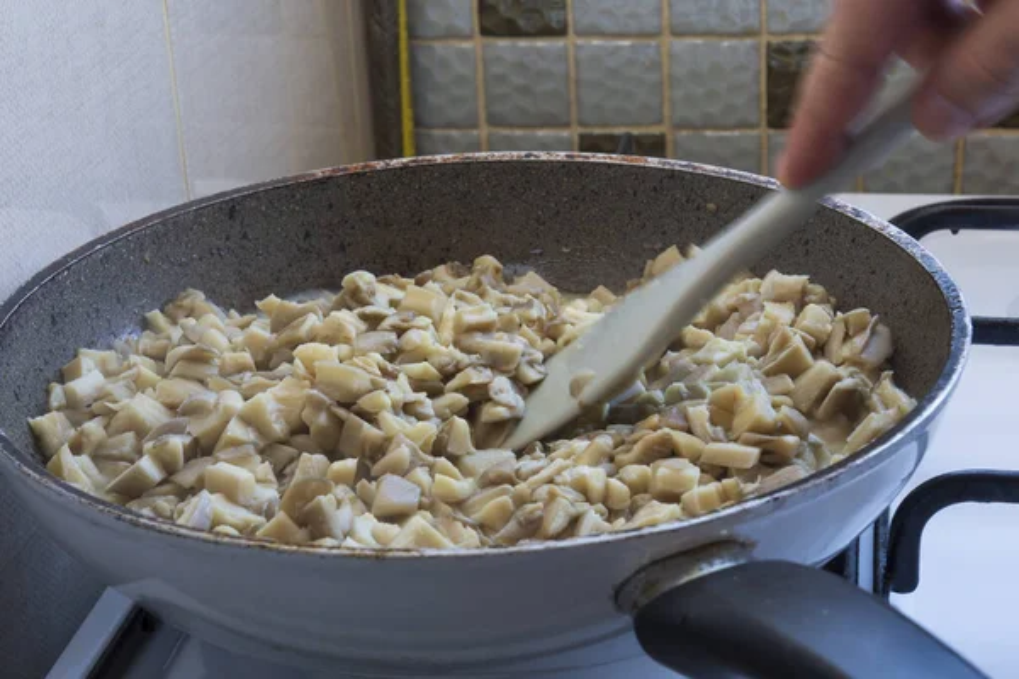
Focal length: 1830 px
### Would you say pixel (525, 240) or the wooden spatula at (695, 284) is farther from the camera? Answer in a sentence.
In this photo, of pixel (525, 240) and the wooden spatula at (695, 284), the more distant one is pixel (525, 240).

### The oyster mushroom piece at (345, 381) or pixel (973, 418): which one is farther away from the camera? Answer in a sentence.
Of the oyster mushroom piece at (345, 381) and pixel (973, 418), the camera is farther from pixel (973, 418).

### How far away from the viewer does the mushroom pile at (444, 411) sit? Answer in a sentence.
Relative to the camera, the mushroom pile at (444, 411) sits at a depth of 0.522 m.

